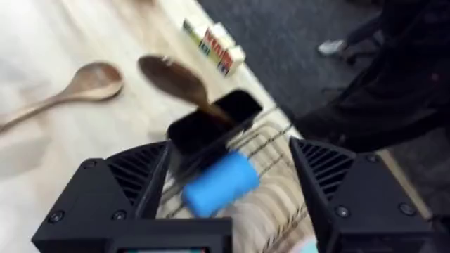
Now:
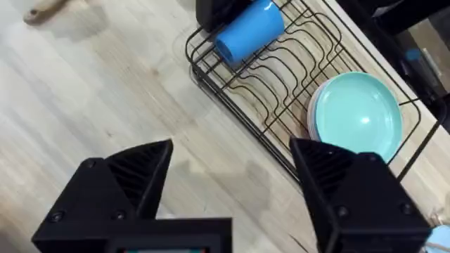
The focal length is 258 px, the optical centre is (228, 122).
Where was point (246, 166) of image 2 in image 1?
out of view
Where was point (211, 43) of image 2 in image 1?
[176, 185]
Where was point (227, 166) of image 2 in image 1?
out of view
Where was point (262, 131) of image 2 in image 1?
out of view
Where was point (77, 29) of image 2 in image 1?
[18, 155]
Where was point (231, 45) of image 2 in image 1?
[197, 201]
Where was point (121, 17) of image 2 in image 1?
[78, 146]
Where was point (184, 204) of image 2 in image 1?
out of view
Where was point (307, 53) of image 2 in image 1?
[280, 203]
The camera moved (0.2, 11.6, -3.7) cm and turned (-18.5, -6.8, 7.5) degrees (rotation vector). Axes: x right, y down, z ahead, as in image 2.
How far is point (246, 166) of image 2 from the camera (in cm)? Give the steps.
In image 1: out of view, so can't triangulate
Estimated depth ≈ 46.3 cm
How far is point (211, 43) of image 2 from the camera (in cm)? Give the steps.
In image 1: (176, 185)
Lens distortion: small
Corrected for the turn = (176, 185) rotated by (18.5, 6.8, -7.5) degrees = (211, 104)
Shift in y = 104 − 43 = 61 px
Pixels from centre = 104 − 122 = -18 px
Depth = (focal length × move down − pixels from centre × move ahead) / shift = (258 × 11.6 − (-18) × (-3.7)) / 61 = (2992.8 − 66.6) / 61 = 2926.2 / 61 = 48.0 cm
